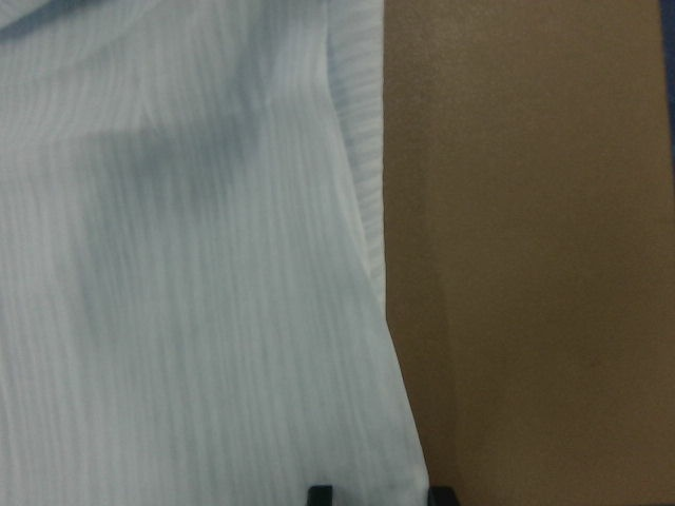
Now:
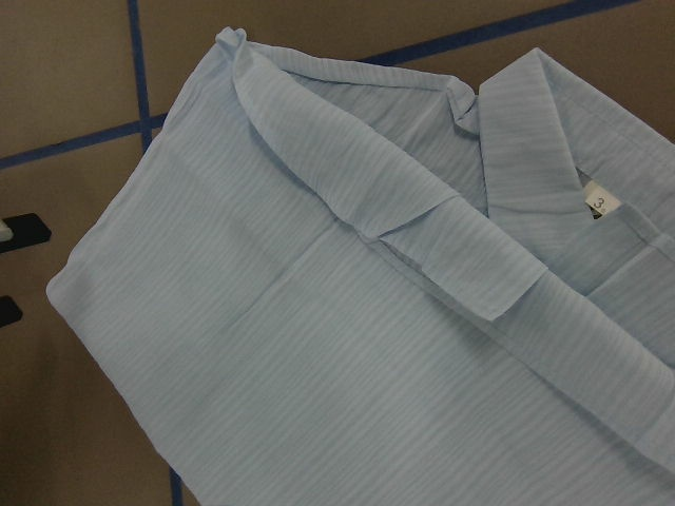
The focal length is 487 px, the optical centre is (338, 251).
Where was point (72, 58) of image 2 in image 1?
out of view
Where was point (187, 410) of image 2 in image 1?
out of view
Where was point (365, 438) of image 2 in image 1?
out of view
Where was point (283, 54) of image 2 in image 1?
out of view
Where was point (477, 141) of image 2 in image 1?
out of view
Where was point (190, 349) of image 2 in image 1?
out of view
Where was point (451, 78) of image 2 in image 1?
out of view
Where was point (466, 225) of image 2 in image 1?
out of view
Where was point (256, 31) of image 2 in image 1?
out of view
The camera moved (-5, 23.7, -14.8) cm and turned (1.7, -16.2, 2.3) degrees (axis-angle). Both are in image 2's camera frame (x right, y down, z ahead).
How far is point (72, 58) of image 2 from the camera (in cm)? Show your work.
In image 1: out of view, so can't triangulate
Depth ≈ 40.8 cm
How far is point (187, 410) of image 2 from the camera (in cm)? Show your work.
In image 1: out of view, so can't triangulate
Depth ≈ 36.1 cm
